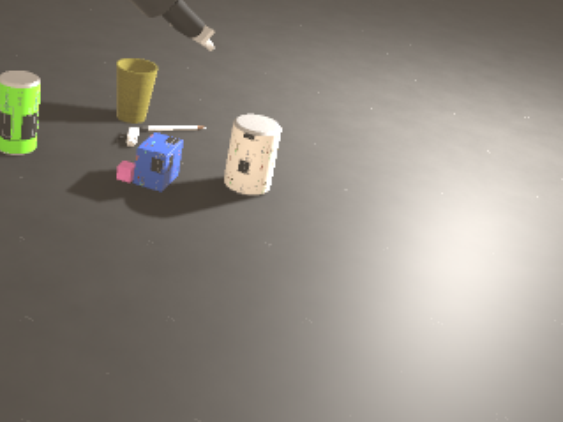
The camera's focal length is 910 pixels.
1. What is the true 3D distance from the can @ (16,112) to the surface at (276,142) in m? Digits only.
0.40
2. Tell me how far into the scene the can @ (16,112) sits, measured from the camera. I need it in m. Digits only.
1.36
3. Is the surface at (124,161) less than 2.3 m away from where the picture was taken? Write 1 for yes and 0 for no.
1
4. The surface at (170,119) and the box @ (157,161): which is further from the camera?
surface at (170,119)
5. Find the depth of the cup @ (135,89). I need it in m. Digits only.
1.55
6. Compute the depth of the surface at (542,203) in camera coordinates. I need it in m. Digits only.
1.59
